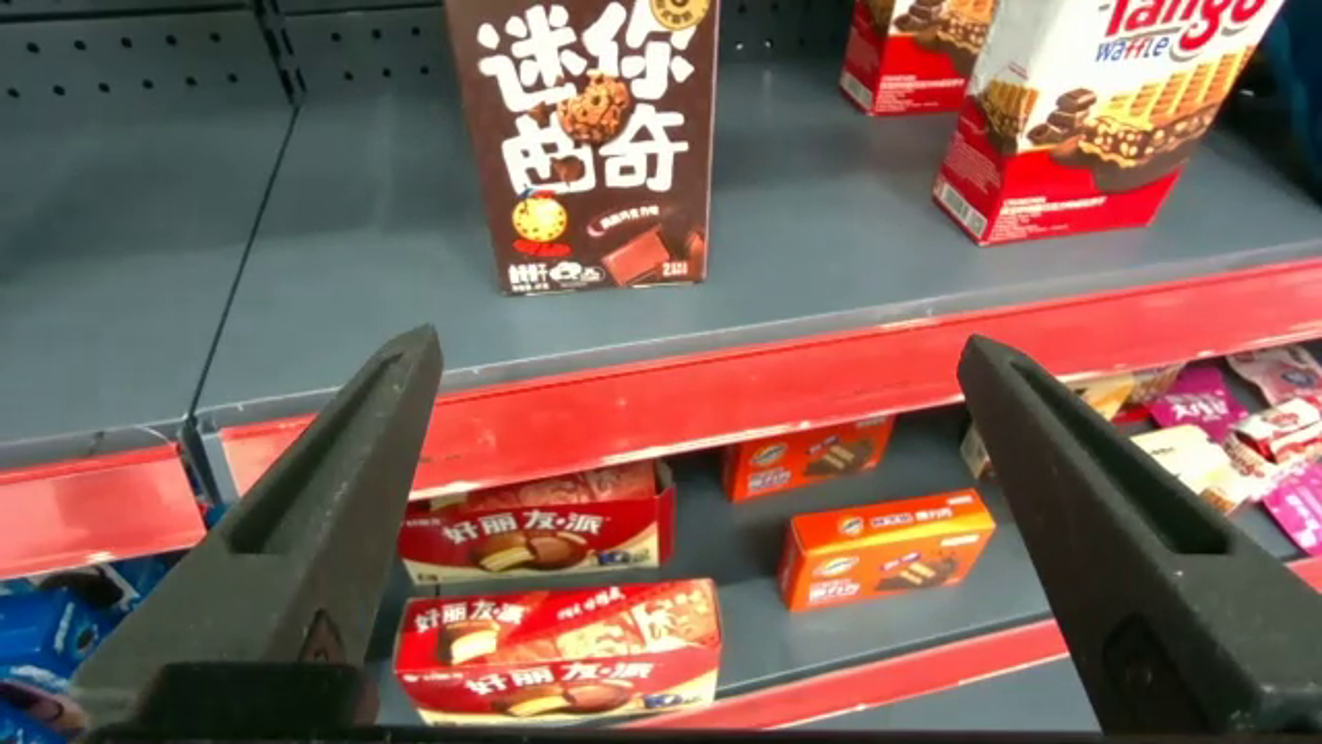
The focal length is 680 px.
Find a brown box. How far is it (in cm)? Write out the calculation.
Position in the image: (585, 71)
Opposite edges: (476, 147), (711, 147)
Span in pixels = 711 - 476 = 235 px
Actual span: about 8.8 cm
Distance = focal length * actual span / span in pixels = 680 * 8.8 / 235 = 25.5 cm
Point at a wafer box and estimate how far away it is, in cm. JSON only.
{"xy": [1104, 75], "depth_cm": 27.0}
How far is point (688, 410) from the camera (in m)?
0.27
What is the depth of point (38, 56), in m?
0.40
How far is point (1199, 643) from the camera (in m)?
0.07
